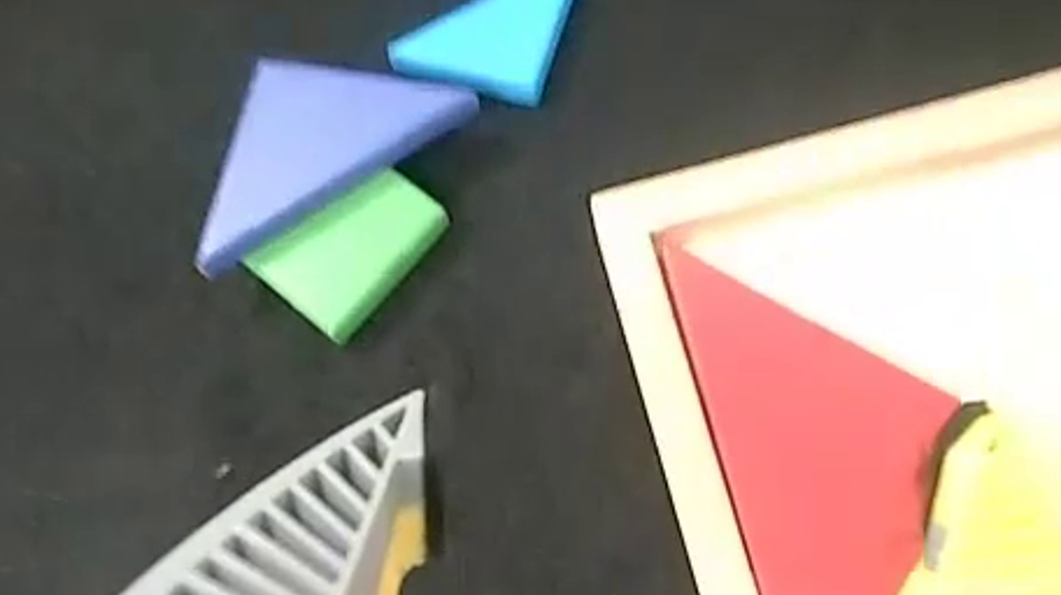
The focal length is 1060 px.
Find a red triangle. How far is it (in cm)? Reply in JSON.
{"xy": [803, 459], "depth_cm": 19.2}
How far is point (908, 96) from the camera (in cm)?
21.6
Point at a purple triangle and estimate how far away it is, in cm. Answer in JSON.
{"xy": [317, 138], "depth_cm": 21.2}
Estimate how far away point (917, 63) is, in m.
0.22
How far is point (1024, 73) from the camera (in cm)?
21.4
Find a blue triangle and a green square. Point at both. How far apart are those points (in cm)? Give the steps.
Blue triangle: pixel (501, 26), depth ~ 22.3 cm
Green square: pixel (350, 249), depth ~ 21.2 cm
Offset across the image ~ 5.6 cm
Depth offset = 22.3 - 21.2 = 1.1 cm
Distance = sqrt(offset across the image**2 + depth offset**2) = sqrt(5.6**2 + 1.1**2) = 5.7 cm
